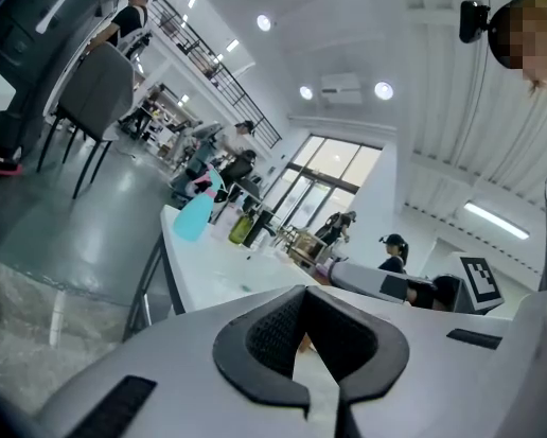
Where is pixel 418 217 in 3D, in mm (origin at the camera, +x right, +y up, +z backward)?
(3290, -27, -2794)

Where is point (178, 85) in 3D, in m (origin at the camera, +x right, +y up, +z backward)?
(-2.862, 3.664, -3.485)

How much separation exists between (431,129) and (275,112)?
5554 millimetres

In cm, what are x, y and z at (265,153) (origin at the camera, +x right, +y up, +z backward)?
(-35.5, 252.0, -592.2)

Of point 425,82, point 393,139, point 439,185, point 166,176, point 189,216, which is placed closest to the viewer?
point 189,216

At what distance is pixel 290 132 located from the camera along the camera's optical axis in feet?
20.132

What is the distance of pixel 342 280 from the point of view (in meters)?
0.133

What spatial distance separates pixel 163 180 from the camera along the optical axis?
2517 mm

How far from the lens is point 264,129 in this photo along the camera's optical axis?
559.5 centimetres

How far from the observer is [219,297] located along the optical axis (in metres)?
0.288

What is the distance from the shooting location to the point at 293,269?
79.2 centimetres

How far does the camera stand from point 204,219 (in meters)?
0.436

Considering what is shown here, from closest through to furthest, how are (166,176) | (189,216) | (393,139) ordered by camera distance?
(189,216)
(166,176)
(393,139)

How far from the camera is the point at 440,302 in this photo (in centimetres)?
9.0

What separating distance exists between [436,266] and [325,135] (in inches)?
216.97

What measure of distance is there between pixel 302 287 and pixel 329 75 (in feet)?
18.003

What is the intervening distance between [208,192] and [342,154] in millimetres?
5413

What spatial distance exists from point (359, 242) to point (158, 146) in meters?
5.673

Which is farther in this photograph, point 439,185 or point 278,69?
point 278,69

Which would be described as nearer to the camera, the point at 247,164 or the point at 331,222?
the point at 247,164

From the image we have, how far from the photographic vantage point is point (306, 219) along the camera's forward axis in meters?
4.860

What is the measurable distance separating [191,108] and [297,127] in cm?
406.5
